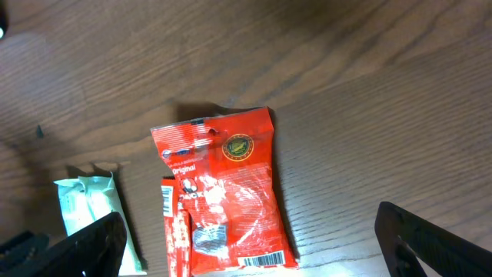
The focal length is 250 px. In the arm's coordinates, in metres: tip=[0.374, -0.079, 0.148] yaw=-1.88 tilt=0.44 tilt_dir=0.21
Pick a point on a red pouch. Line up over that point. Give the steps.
Red pouch: pixel (177, 215)
Spot straight below the gripper: (280, 165)
Gap right in the image ≈ -0.109 m
Gap up in the image ≈ -0.059 m
Image right, in the arm's axes = (cos(yaw), sin(yaw)) = (cos(-1.88), sin(-1.88)) = (-0.304, -0.953)
Image up, in the arm's axes = (-sin(yaw), cos(yaw)) = (0.953, -0.304)
Move = gap right × image right + gap up × image up = -0.109 × (-0.304, -0.953) + (-0.059) × (0.953, -0.304) = (-0.023, 0.122) m
New position = tip + move = (0.374, -0.079) + (-0.023, 0.122) = (0.351, 0.043) m
Length of the move = √((-0.023)² + 0.122²) = 0.124 m
Lined up before the move (within 0.02 m)? 0.124 ≥ 0.02, so no
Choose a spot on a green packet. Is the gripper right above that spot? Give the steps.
Green packet: pixel (88, 193)
Spot straight below the gripper: (280, 165)
Gap right in the image ≈ -0.211 m
Gap up in the image ≈ -0.038 m
Image right, in the arm's axes = (cos(yaw), sin(yaw)) = (cos(-1.88), sin(-1.88)) = (-0.304, -0.953)
Image up, in the arm's axes = (-sin(yaw), cos(yaw)) = (0.953, -0.304)
Move = gap right × image right + gap up × image up = -0.211 × (-0.304, -0.953) + (-0.038) × (0.953, -0.304) = (0.028, 0.213) m
New position = tip + move = (0.374, -0.079) + (0.028, 0.213) = (0.402, 0.134) m
Length of the move = √(0.028² + 0.213²) = 0.215 m
Lined up (within 0.02 m)? 0.215 ≥ 0.02, so no
